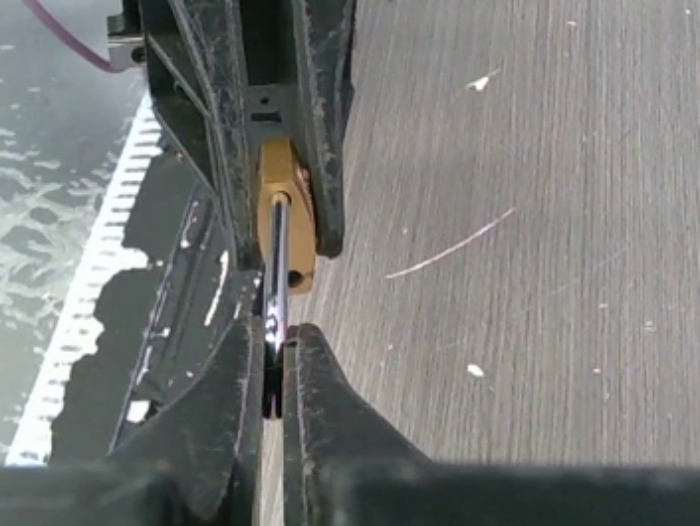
**Question:** Please compare the spot at pixel (209,455) and the spot at pixel (447,300) and say which is nearer to the camera.
**Answer:** The spot at pixel (209,455)

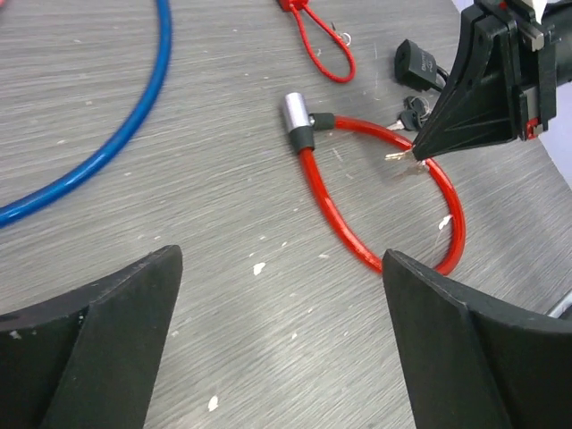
**Question:** Please compare the spot at pixel (376,247) and the spot at pixel (20,245) and say which is nearer to the camera.
**Answer:** The spot at pixel (20,245)

